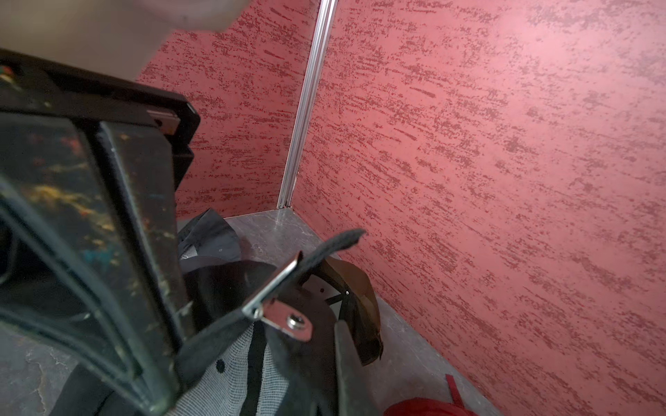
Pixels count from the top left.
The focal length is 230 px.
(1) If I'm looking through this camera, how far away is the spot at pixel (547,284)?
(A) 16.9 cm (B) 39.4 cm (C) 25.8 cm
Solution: (B)
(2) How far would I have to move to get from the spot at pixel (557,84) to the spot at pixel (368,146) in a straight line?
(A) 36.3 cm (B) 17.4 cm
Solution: (A)
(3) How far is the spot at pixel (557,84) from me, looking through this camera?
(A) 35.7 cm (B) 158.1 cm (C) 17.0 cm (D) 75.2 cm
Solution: (A)
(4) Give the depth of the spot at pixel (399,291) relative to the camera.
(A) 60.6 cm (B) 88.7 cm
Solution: (A)
